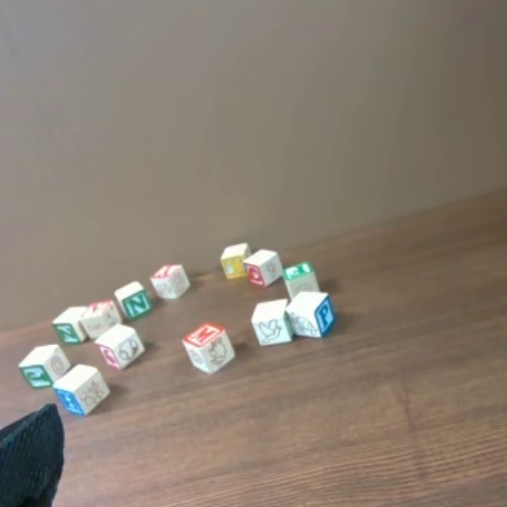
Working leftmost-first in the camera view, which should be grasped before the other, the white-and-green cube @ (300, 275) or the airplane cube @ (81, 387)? The airplane cube.
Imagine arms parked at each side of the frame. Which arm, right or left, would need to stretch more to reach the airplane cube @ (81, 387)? Right.
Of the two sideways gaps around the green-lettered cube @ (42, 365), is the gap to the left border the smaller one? Yes.
